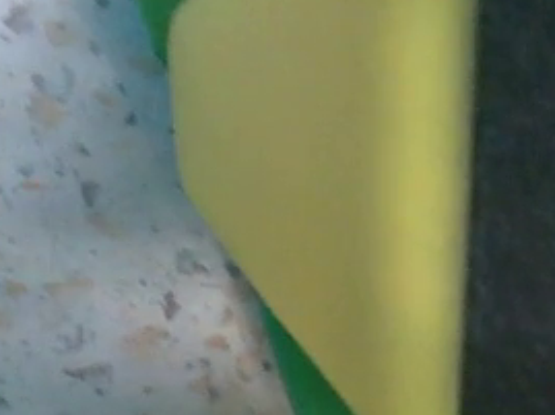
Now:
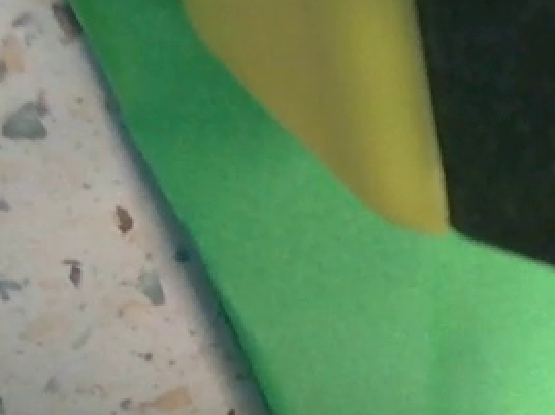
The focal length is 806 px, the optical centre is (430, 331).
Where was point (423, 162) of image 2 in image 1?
moved
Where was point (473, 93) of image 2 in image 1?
moved
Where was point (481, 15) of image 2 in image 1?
moved
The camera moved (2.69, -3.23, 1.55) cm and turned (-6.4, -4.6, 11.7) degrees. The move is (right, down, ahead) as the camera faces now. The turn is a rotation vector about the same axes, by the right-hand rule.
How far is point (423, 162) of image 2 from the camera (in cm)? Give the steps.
Same point in image 1: it moved, so can't triangulate
Estimated depth ≈ 4.2 cm
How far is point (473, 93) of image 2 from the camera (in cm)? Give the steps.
Same point in image 1: it moved, so can't triangulate
Estimated depth ≈ 3.9 cm
